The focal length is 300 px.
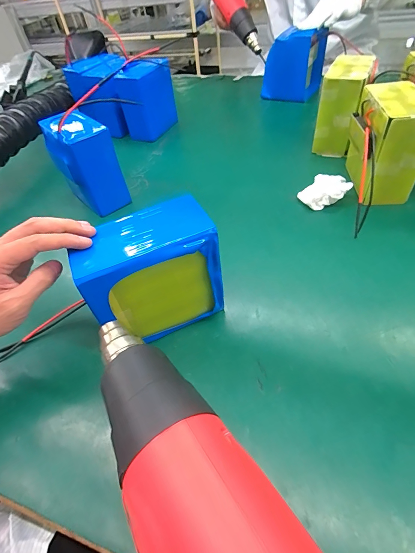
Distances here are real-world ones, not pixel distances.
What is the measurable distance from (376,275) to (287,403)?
23.2 centimetres

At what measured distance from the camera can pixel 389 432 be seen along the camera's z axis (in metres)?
0.289

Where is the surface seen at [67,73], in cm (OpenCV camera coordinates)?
(-35.4, -51.4, 75.6)

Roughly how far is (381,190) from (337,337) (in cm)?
27.5

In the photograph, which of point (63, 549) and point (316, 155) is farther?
point (316, 155)

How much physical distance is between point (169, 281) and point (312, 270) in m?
0.231

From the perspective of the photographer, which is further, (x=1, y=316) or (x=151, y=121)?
(x=151, y=121)

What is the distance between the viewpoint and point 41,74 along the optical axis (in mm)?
1162

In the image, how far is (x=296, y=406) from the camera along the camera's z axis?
0.311 m

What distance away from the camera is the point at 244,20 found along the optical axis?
0.863m

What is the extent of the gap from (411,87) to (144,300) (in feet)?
1.720

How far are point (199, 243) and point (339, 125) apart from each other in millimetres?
473

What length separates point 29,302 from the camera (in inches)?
10.85

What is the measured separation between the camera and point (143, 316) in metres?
0.341

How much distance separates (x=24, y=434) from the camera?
319 millimetres

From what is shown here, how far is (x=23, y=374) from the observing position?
36.6 centimetres

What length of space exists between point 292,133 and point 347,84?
19.4 cm

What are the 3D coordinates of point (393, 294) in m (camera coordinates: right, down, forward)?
(0.249, 0.024, 0.400)

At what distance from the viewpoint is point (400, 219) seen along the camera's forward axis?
478 millimetres

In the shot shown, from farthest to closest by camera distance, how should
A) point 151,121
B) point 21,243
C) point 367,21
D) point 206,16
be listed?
point 206,16, point 367,21, point 151,121, point 21,243

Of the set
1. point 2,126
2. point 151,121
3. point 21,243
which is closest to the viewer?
point 21,243

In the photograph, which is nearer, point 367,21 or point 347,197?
point 347,197

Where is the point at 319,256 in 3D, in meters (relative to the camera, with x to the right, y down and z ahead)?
(0.171, -0.030, 0.453)
